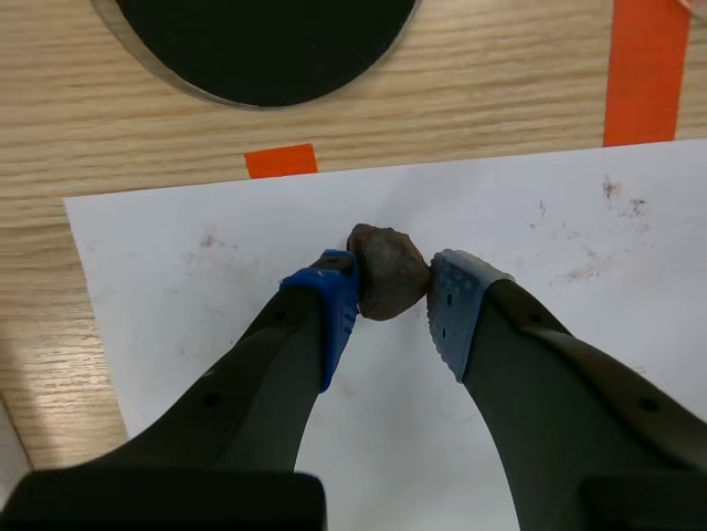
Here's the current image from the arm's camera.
1 cm: is the brown mineral near (387,274) wider than that? Yes
Please compute the straight-line distance between the white paper sheet near (551,221) and the brown mineral near (387,274). In centimetres, please. Digits only. 5.2
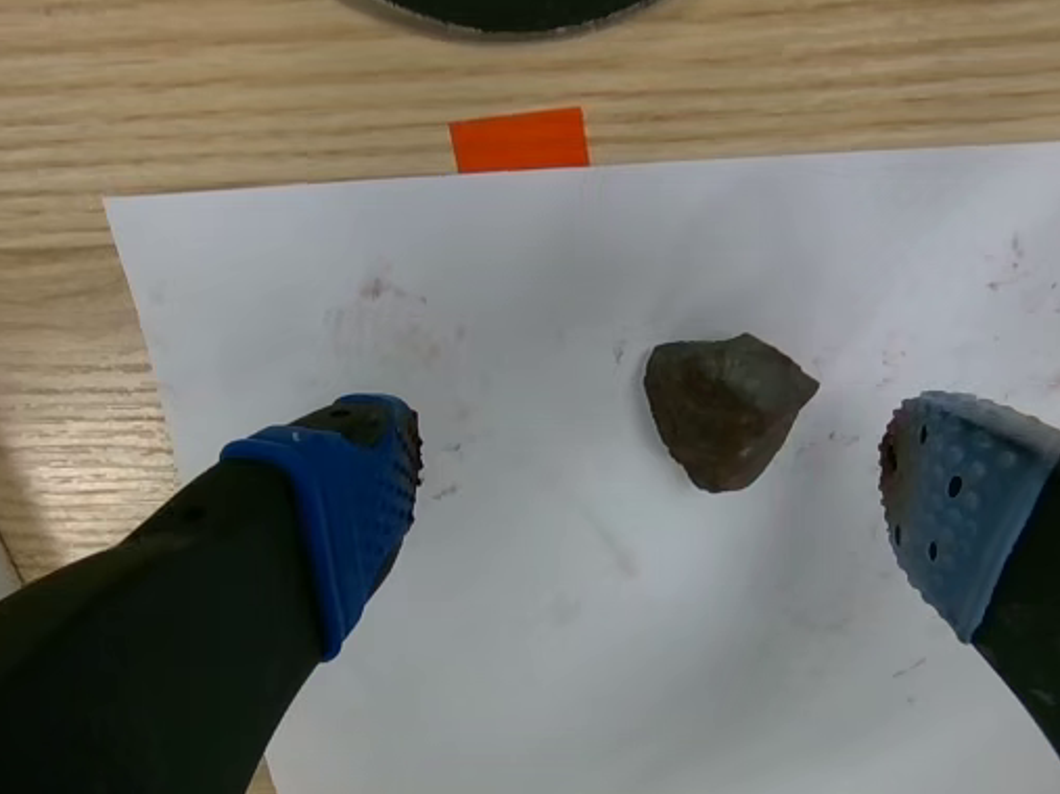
6 cm: is the dark rock near (728,408) wider than that? No
